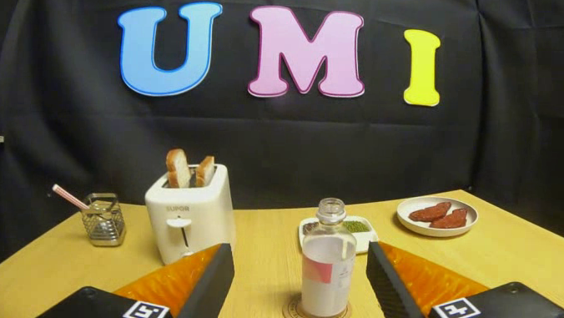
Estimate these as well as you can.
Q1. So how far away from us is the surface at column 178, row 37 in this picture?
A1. about 630 millimetres

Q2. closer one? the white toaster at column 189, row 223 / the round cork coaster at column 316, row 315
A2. the round cork coaster

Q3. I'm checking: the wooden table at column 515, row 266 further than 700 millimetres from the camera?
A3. no

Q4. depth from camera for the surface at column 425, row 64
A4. about 793 millimetres

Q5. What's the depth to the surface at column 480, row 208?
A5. about 606 millimetres

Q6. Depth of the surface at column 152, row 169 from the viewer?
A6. about 698 millimetres

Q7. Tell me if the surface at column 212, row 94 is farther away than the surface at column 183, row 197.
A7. yes

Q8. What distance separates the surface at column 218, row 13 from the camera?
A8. about 632 millimetres

